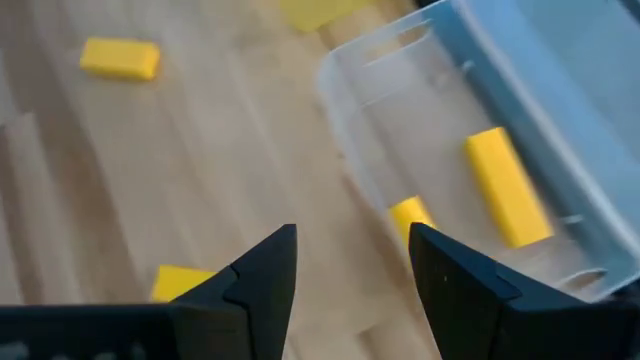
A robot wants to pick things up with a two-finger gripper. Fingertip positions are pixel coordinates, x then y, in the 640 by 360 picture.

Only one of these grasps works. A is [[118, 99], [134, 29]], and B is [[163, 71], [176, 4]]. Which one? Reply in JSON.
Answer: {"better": "A", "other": "slips"}

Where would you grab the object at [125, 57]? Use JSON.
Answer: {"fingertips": [[116, 87], [131, 38]]}

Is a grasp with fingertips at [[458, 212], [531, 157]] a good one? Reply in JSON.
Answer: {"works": true}

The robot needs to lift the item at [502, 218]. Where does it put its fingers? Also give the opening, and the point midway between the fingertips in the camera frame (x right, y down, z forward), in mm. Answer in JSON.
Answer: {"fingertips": [[461, 197], [536, 182]], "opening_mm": 63, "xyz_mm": [140, 7, 260]}

